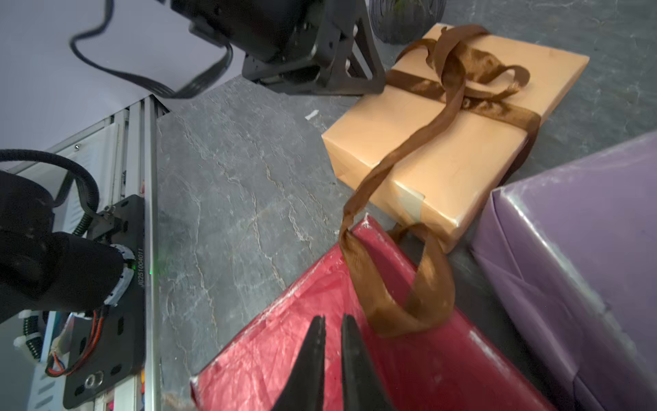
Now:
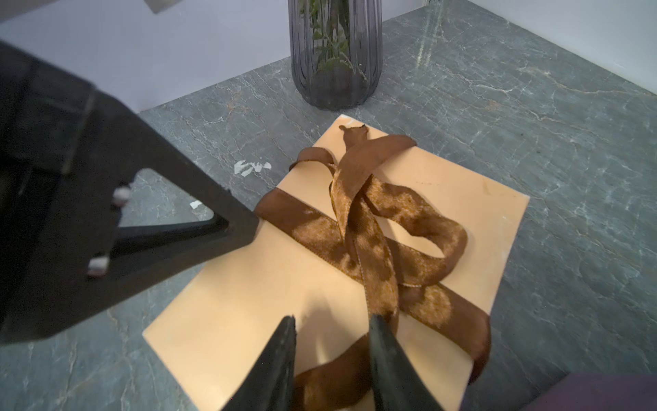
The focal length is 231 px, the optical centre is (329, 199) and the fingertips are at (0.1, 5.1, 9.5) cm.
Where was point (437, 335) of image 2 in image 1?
[502, 121]
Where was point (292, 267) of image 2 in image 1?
[411, 104]
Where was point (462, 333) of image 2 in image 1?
[520, 122]
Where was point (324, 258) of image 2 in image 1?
[429, 97]
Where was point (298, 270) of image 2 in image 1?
[414, 105]
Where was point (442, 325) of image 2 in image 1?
[505, 118]
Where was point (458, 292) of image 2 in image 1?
[519, 105]
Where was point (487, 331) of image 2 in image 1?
[538, 122]
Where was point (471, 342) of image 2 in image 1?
[527, 125]
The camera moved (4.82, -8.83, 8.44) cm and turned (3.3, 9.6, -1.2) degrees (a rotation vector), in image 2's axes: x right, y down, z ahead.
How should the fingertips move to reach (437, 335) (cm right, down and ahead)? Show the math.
Same point in image 1: (502, 121)
Lens distortion: small, but non-square pixels can throw off triangulation
Depth by eye ≈ 9.3 cm
Right of the camera ≈ 4.3 cm
Down from the camera ≈ 5.1 cm
From the fingertips = (right, down, depth) - fingertips = (4.3, 5.1, 9.3) - (0.1, 5.1, 9.5) = (4.2, 0.0, -0.2) cm
Would closing now pinch that exact spot? maybe
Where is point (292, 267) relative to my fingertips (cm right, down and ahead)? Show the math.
Same point in image 1: (411, 104)
Lens distortion: small, but non-square pixels can throw off triangulation
Depth by eye ≈ 11.1 cm
Right of the camera ≈ -1.8 cm
Down from the camera ≈ 3.1 cm
From the fingertips = (right, down, depth) - fingertips = (-1.8, 3.1, 11.1) - (0.1, 5.1, 9.5) = (-1.9, -2.0, 1.6) cm
Would closing now pinch that exact spot? no
